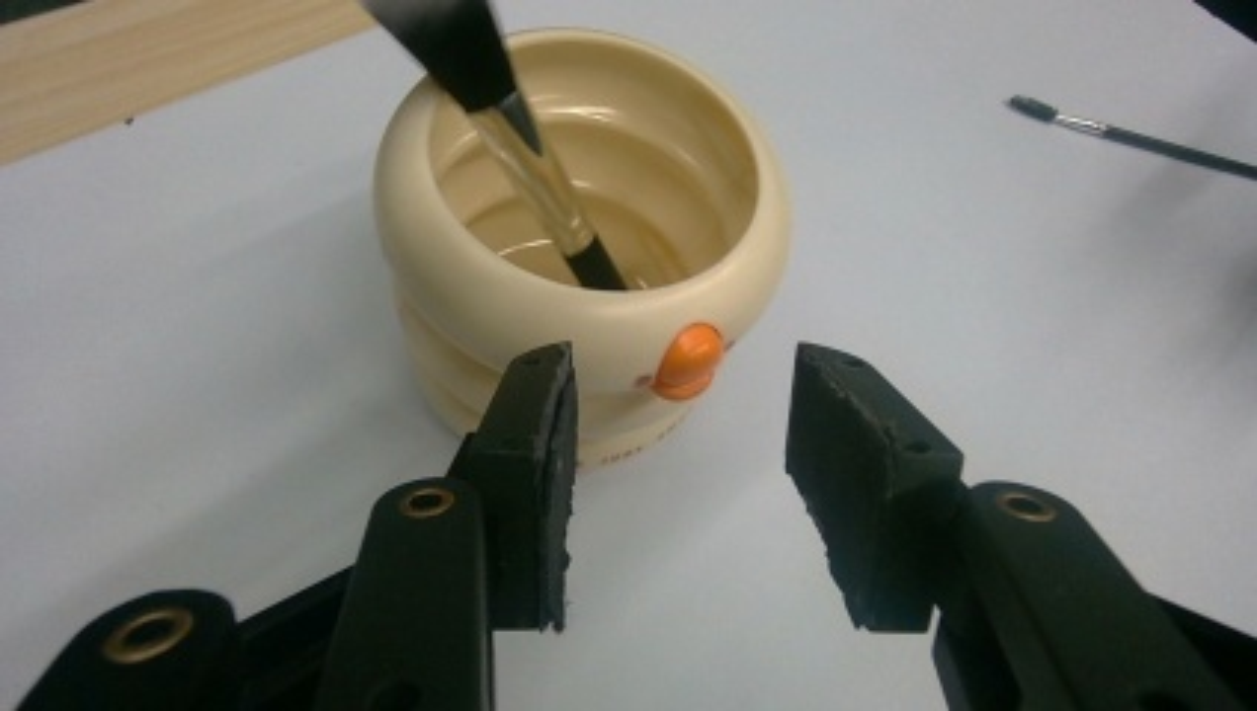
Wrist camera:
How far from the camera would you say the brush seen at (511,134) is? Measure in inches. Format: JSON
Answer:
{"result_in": 6.2}
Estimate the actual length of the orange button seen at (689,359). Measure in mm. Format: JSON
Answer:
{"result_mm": 20}
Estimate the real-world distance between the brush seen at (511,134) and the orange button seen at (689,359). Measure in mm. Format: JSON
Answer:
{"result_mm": 71}
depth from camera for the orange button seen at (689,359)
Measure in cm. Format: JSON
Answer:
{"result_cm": 13.9}
